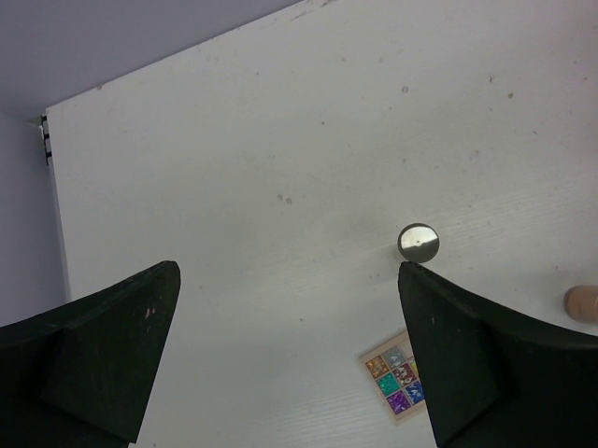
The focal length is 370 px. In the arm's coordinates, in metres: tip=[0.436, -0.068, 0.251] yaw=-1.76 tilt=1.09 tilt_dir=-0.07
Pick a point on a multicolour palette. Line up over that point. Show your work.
Multicolour palette: pixel (389, 364)
Going straight down, the gripper lands at: (348, 288)
Offset right in the picture ≈ 0.038 m
Offset up in the picture ≈ -0.076 m
Picture right, in the arm's axes = (cos(yaw), sin(yaw)) = (cos(-1.76), sin(-1.76)) = (-0.188, -0.982)
Picture up, in the arm's axes = (-sin(yaw), cos(yaw)) = (0.982, -0.188)
Move = offset right · picture right + offset up · picture up = 0.038 · (-0.188, -0.982) + (-0.076) · (0.982, -0.188) = (-0.082, -0.023) m
New position = tip + move = (0.436, -0.068) + (-0.082, -0.023) = (0.354, -0.091) m
Length of the move = √((-0.082)² + (-0.023)²) = 0.085 m
Lined up to begin with (within 0.02 m)? 0.085 ≥ 0.02, so no
